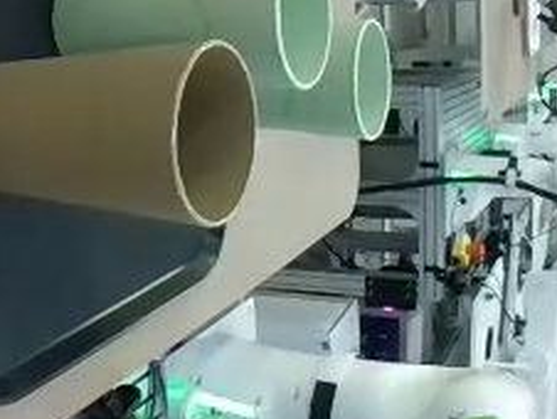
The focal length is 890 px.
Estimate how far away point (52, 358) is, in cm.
54.2
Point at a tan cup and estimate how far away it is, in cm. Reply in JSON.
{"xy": [141, 134], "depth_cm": 38.1}
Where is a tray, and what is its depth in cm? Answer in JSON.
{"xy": [33, 284], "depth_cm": 53.8}
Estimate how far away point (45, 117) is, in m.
0.410
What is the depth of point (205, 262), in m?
0.722
